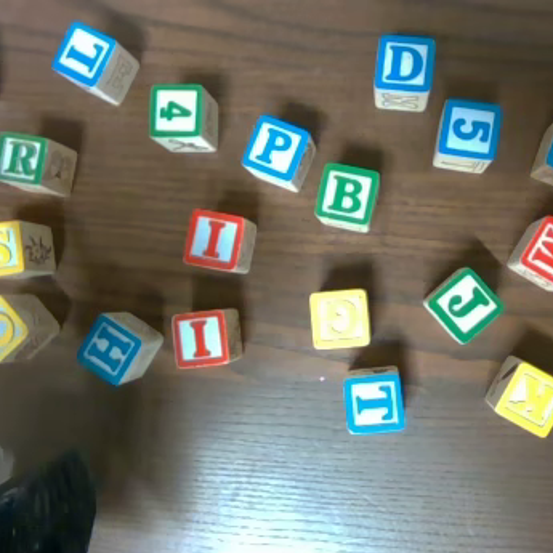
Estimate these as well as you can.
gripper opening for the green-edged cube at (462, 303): 0.030 metres
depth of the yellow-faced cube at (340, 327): 0.279 metres
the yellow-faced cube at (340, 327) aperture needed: 0.030 metres
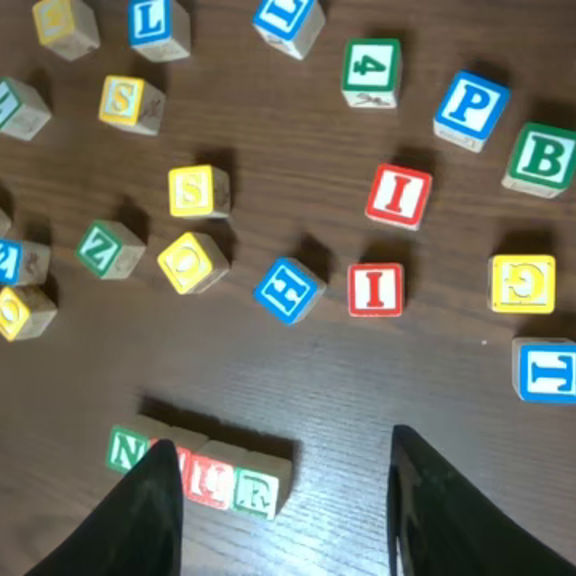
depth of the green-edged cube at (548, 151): 0.266 metres
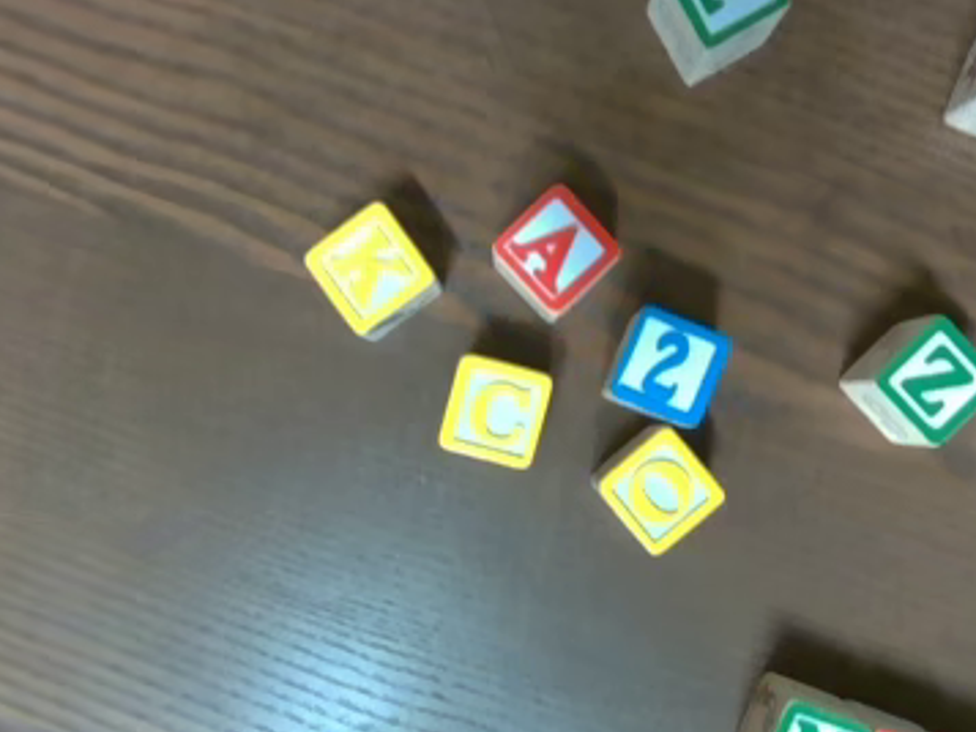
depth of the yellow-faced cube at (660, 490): 0.276 metres
